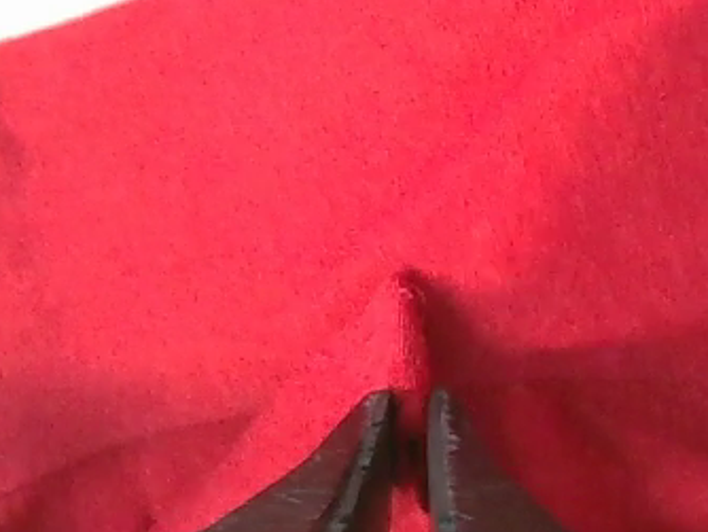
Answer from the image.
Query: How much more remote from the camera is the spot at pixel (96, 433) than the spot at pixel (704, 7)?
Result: 3 in
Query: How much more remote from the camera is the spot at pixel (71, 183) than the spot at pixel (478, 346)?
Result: 2 in
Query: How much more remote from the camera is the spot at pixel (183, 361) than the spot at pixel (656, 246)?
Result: 2 in
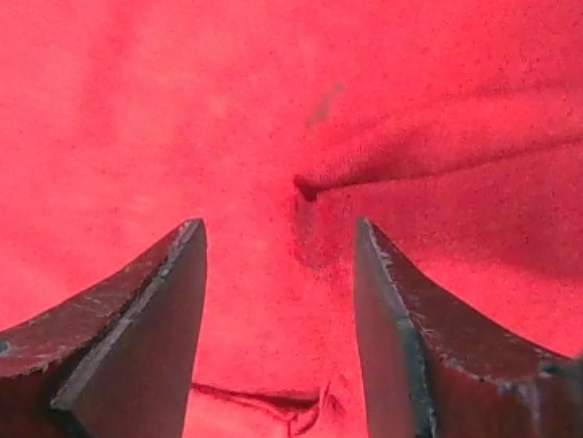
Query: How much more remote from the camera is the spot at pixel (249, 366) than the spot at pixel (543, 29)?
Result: 2 in
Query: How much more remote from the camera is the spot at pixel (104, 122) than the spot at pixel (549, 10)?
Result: 1 in
